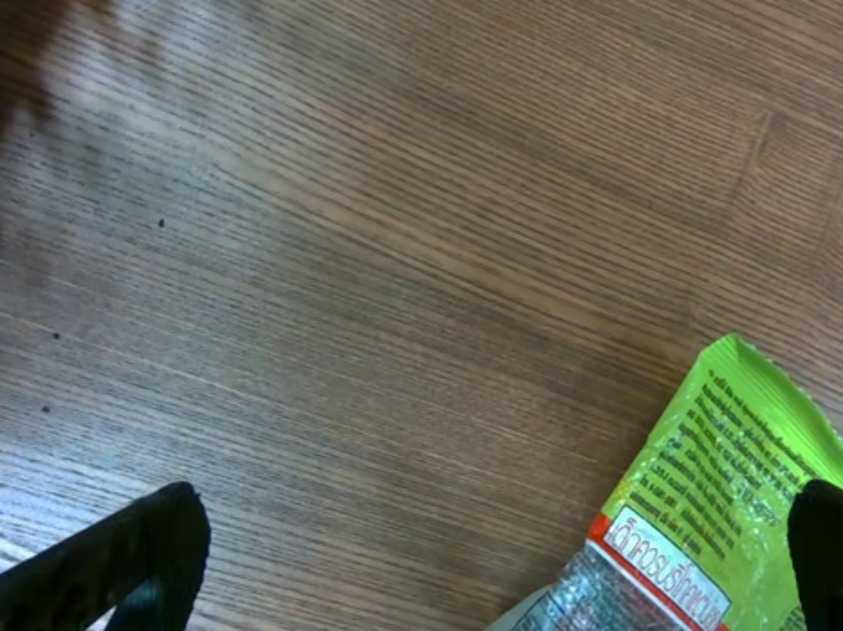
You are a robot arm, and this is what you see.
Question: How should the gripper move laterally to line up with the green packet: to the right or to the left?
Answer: right

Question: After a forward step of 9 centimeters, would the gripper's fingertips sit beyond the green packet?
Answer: yes

